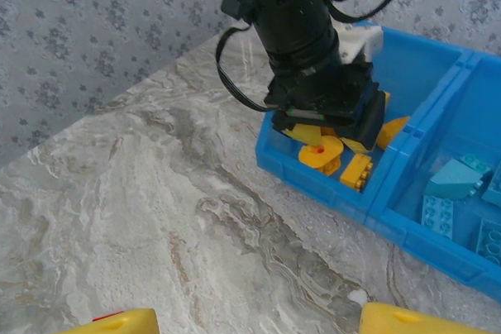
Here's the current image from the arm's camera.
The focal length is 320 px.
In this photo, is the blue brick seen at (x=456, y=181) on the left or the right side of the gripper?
right

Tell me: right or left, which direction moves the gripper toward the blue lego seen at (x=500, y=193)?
right

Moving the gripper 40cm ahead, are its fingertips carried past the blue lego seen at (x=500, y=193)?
Yes.

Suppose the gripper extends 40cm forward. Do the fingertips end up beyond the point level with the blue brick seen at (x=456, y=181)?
Yes.

